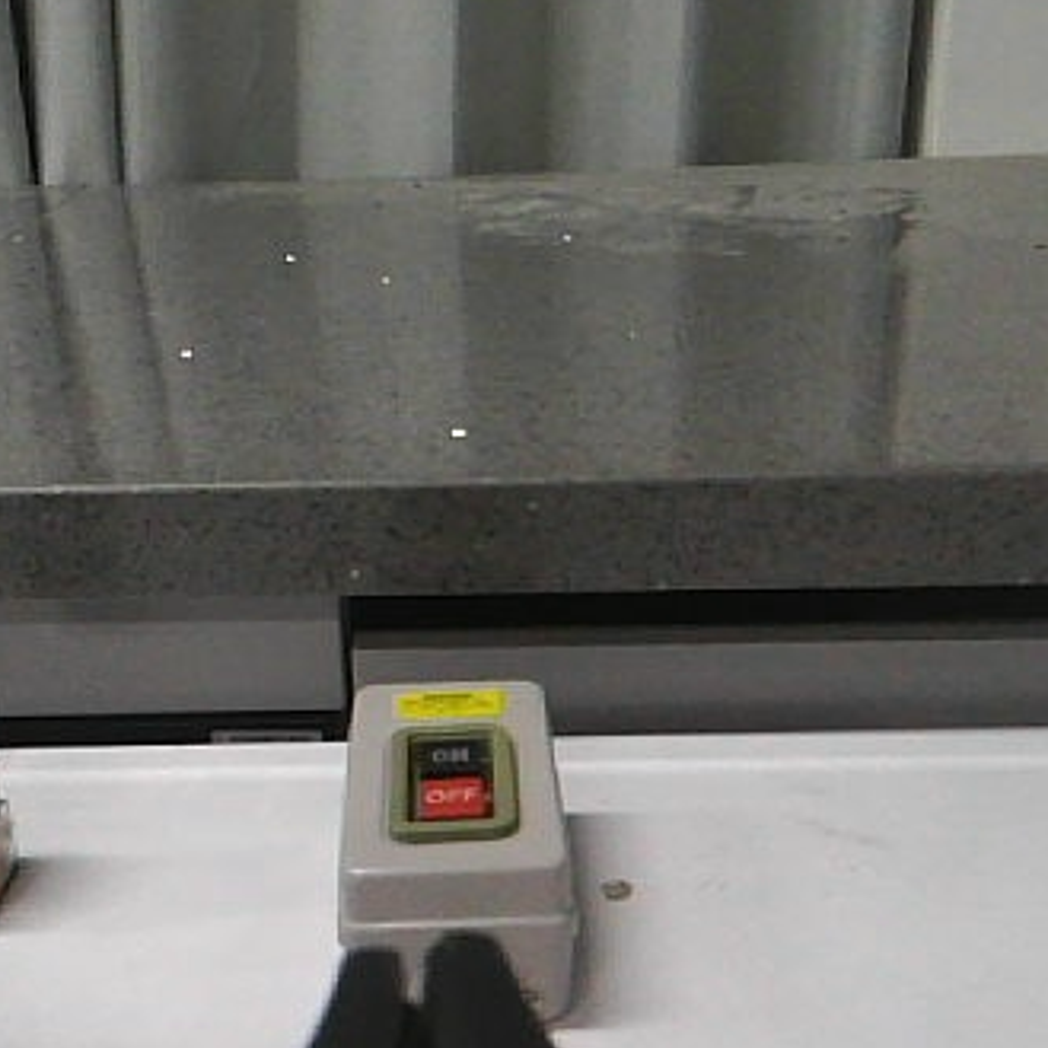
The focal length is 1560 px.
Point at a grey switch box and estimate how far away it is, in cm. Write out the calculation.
Pixel: (457, 817)
Endpoints: (342, 850), (568, 850)
Apparent size = 568 - 342 = 226 px
True size: about 5.6 cm
Depth = focal length * true size / apparent size = 1560 * 5.6 / 226 = 38.7 cm
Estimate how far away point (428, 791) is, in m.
0.405
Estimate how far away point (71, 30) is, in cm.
101.8
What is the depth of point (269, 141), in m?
1.104
